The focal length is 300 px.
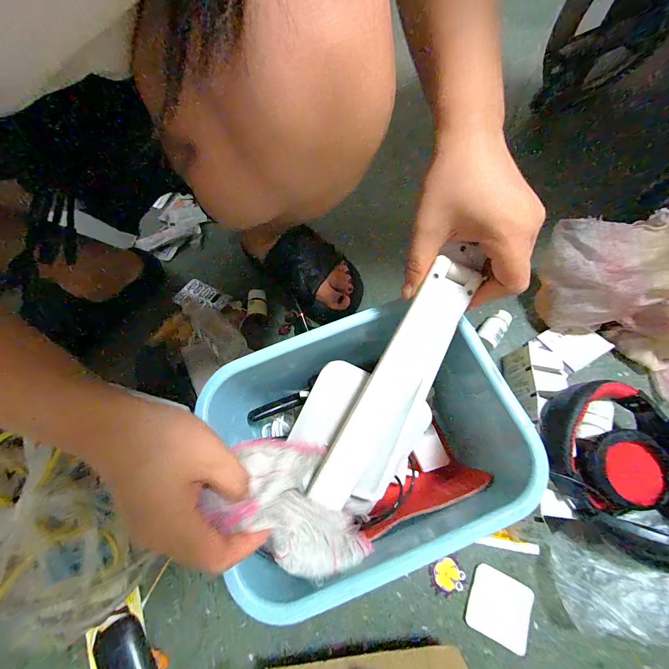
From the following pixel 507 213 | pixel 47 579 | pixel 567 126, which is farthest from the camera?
pixel 567 126

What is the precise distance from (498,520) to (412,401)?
0.359 feet

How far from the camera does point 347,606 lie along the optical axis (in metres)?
0.349

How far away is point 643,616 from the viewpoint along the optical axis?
0.308 metres

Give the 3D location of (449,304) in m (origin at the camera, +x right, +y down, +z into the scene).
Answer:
(0.090, -0.023, 0.238)

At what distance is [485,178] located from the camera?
0.200 meters

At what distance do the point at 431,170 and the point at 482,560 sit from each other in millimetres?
417

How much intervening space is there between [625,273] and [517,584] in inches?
15.52

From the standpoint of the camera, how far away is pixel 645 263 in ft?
1.276

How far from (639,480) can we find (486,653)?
0.252m

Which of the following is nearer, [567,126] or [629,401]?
[629,401]

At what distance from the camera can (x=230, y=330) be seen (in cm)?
48.9

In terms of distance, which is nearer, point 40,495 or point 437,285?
point 437,285

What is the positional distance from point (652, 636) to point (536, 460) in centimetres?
26.1

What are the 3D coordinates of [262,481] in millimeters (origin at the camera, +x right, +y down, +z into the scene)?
(-54, 110, 228)

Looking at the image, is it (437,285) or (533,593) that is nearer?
(437,285)

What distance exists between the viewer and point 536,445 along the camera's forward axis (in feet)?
0.802

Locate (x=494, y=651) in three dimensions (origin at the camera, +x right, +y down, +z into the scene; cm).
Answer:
(16.9, 33.4, 32.1)

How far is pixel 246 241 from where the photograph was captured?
44.7cm

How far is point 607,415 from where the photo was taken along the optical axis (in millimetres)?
384

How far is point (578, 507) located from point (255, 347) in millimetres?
448

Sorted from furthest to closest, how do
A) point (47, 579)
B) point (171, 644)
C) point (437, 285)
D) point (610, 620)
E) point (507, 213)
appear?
point (171, 644) → point (610, 620) → point (47, 579) → point (437, 285) → point (507, 213)

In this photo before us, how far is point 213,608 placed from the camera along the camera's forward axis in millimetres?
354
